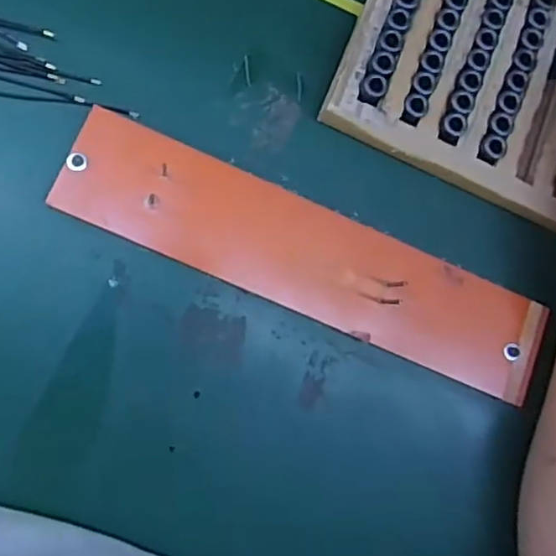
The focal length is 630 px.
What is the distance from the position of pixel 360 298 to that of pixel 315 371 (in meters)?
0.06

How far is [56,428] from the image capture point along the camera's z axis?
397 millimetres

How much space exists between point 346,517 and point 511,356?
0.510 feet

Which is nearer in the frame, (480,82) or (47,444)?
(47,444)

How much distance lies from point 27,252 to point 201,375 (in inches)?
5.42

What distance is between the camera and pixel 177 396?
426 mm

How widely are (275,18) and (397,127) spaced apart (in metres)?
0.12

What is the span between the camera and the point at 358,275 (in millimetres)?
437

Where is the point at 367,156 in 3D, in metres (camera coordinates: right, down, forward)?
(0.063, -0.087, 0.441)

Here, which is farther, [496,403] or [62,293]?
[496,403]

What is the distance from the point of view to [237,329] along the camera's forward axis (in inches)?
16.83

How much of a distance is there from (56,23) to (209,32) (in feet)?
0.34

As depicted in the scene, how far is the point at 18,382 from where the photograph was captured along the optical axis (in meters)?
0.40

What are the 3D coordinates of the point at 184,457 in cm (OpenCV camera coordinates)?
(-6.1, 11.2, 42.9)

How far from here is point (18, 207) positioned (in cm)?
40.6

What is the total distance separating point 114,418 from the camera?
0.41 m

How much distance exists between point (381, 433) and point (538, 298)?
0.15 metres

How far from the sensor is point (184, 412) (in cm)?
42.8

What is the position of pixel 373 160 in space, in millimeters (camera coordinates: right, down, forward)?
(67, -85, 442)

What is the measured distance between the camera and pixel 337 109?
422mm

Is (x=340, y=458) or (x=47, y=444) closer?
(x=47, y=444)
